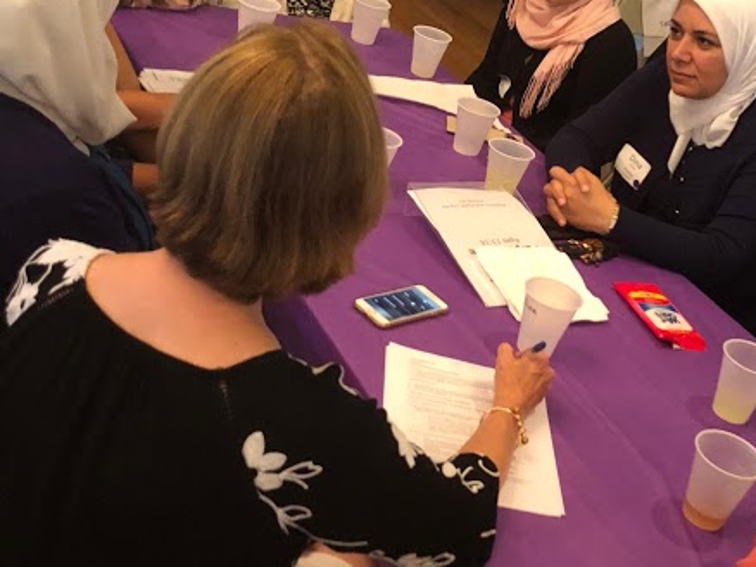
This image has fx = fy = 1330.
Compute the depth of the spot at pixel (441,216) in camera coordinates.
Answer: 1.83 m
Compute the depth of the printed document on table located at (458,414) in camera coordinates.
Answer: 1.58 m
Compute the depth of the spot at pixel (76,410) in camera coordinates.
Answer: 1.35 m
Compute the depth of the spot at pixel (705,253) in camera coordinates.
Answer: 1.92 m
